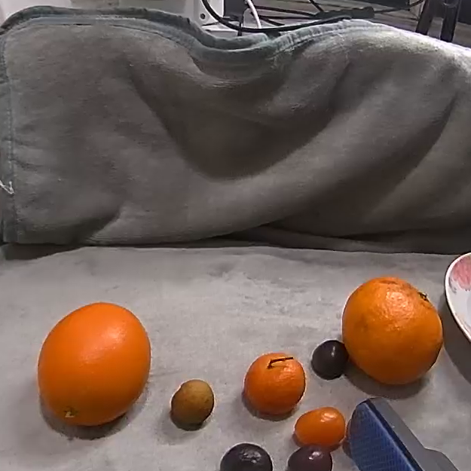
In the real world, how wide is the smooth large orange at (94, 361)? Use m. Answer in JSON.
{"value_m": 0.06}
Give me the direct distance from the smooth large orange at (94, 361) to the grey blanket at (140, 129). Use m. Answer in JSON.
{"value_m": 0.22}
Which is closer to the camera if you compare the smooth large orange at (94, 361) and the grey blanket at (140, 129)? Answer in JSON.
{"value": "smooth large orange"}
